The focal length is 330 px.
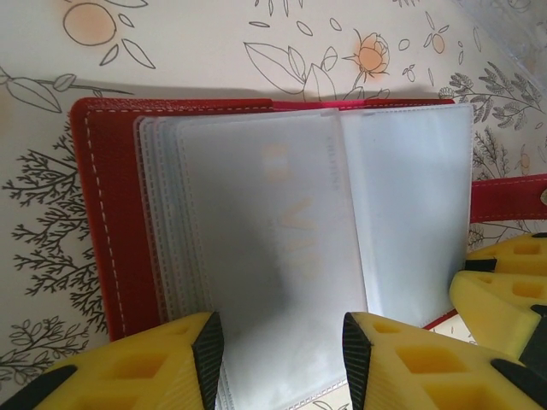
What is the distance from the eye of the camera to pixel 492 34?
0.185 meters

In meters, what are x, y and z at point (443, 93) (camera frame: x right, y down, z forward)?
(0.082, -0.055, 0.163)

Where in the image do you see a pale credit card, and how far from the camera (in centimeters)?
(291, 222), 10.6 centimeters

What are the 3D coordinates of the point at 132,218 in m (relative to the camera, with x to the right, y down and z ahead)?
(-0.037, 0.003, 0.085)

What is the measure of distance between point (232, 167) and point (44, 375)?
6.3cm

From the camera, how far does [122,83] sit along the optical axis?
0.303 ft

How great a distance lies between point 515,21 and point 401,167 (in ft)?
0.496

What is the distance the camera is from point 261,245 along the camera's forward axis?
10.1 centimetres

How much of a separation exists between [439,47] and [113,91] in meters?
0.151

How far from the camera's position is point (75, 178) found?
0.285 ft

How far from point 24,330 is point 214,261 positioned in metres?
0.049

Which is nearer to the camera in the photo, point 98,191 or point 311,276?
point 98,191

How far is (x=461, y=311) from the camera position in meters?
0.145

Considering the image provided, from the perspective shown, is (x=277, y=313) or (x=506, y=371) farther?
(x=277, y=313)

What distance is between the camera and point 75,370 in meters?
0.062

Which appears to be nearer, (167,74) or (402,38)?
(167,74)

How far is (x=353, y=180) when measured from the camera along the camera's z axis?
4.71 inches

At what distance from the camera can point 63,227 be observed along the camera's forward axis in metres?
0.085
